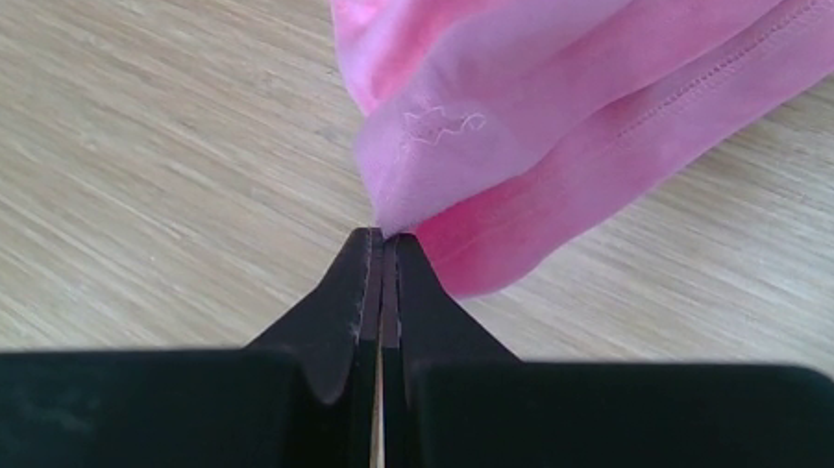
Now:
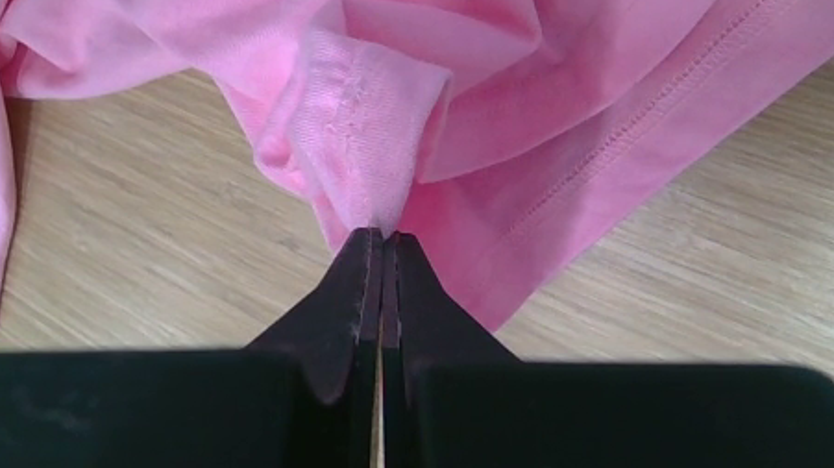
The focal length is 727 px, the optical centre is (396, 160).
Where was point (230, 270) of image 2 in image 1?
[256, 164]
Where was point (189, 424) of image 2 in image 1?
on the gripper
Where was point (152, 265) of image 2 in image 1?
[169, 162]
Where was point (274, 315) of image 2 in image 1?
[300, 208]
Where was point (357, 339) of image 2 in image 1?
on the gripper
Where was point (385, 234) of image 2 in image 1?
on the gripper
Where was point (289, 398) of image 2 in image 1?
on the gripper
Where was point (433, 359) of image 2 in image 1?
on the gripper
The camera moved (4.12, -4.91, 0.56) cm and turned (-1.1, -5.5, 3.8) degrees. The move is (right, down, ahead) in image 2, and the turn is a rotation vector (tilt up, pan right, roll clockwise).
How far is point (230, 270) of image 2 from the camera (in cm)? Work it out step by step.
In image 1: (256, 164)
Lens distortion: small
Corrected for the turn = (256, 164) rotated by (1.1, 5.5, -3.8) degrees = (327, 157)
Disparity in y = 157 − 270 = -113 px
Pixels from centre = 157 − 160 = -3 px
Depth = (focal length × move down − pixels from centre × move ahead) ÷ disparity = (727 × (-4.91) − (-3) × 0.56) ÷ (-113) = (-3569.57 − (-1.68)) ÷ (-113) = -3567.89 ÷ (-113) = 31.6 cm
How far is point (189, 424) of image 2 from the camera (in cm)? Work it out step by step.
In image 1: it moves with the camera, so can't triangulate
Depth ≈ 3.3 cm
